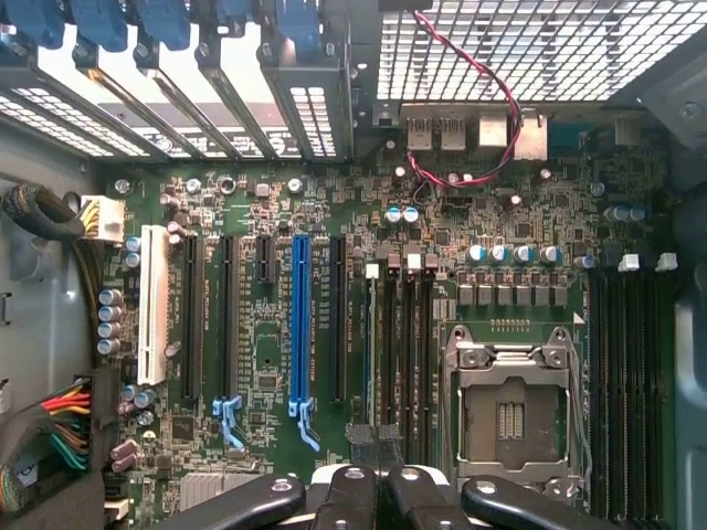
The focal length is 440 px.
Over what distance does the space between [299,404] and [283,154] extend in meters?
0.137

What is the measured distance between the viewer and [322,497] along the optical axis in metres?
0.090

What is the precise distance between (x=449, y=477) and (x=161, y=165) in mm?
240

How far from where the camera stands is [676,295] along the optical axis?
239 mm

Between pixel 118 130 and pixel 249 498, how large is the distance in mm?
186

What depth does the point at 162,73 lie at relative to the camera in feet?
0.480

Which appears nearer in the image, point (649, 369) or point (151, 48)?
point (151, 48)

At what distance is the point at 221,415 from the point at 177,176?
139 millimetres

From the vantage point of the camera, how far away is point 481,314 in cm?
24.3

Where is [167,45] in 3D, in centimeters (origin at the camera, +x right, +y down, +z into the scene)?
(-5.9, -7.2, 13.7)

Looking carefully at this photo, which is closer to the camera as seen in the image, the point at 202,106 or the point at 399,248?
the point at 202,106

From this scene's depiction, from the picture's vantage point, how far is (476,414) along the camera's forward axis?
238mm

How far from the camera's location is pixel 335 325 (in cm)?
23.9

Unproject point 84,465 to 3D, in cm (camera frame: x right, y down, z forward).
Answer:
(-13.8, 10.1, 22.2)

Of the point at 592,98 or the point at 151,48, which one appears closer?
the point at 151,48

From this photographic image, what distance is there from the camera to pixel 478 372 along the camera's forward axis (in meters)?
0.234

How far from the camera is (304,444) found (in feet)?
0.796

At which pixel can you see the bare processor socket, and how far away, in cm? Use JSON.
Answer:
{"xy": [510, 403], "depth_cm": 23.9}
